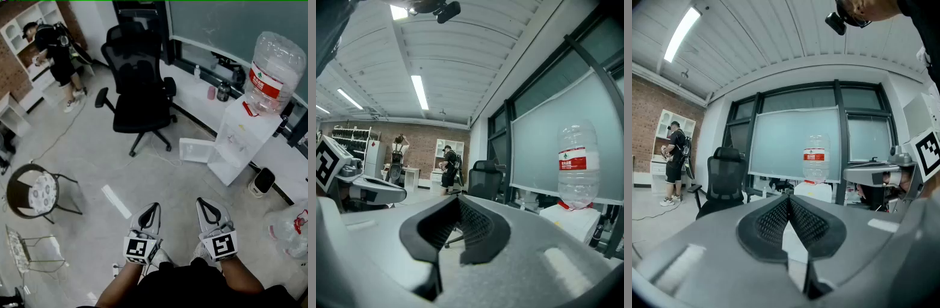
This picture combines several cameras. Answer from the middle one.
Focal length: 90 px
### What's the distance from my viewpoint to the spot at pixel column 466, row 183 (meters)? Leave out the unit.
3.214

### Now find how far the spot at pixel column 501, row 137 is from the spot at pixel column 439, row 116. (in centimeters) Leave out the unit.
234.8

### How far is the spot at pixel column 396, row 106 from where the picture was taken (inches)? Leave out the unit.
88.2

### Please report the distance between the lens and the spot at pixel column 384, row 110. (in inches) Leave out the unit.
90.4

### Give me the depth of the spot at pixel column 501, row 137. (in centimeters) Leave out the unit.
209.0

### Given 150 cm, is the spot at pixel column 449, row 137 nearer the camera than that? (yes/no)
no

